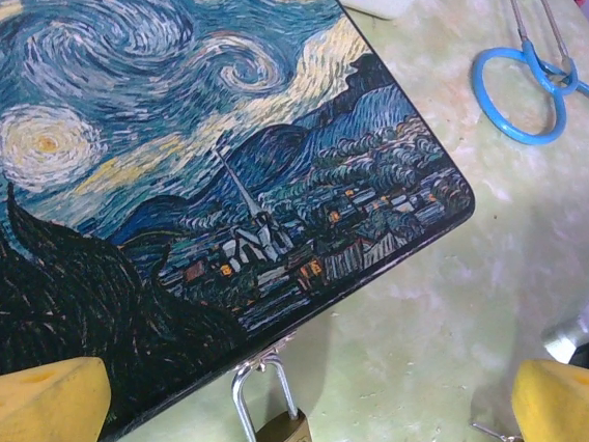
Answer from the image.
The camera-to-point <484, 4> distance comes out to 44.3cm.
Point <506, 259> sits 29.9cm from the camera.
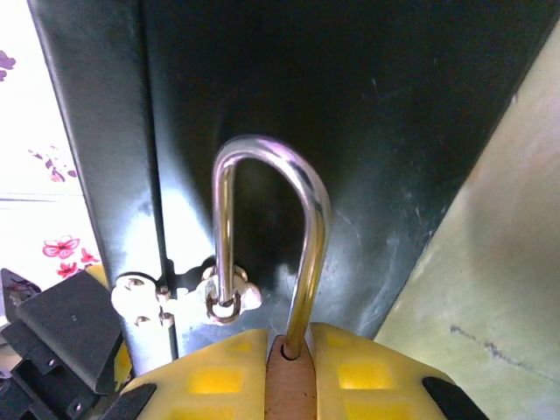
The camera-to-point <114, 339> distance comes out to 15.2cm.
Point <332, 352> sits 7.5cm from the camera.
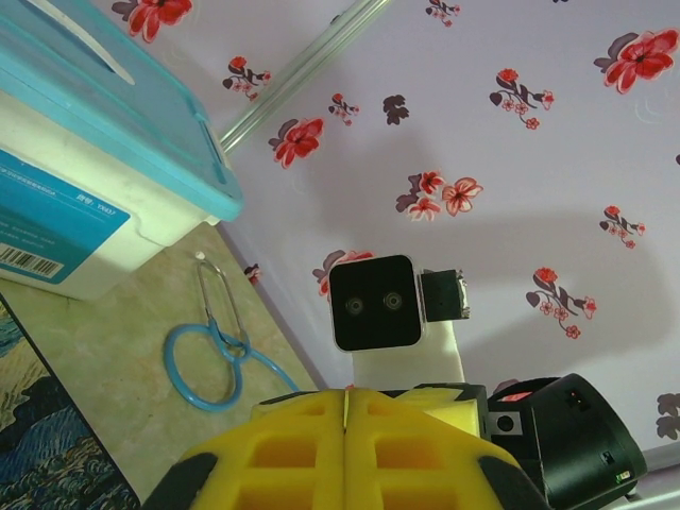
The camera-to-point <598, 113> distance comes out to 66.3cm.
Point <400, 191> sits 74.6cm from the camera.
